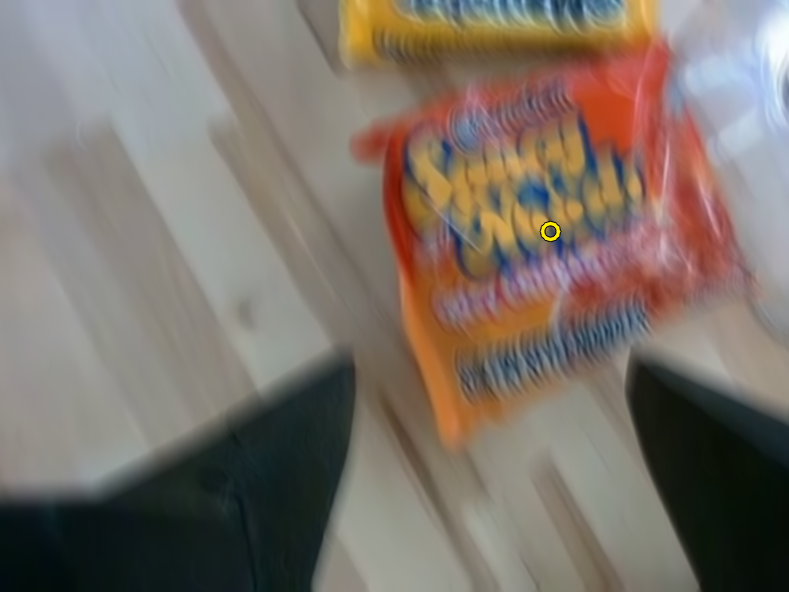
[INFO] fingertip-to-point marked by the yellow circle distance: 9.5 cm
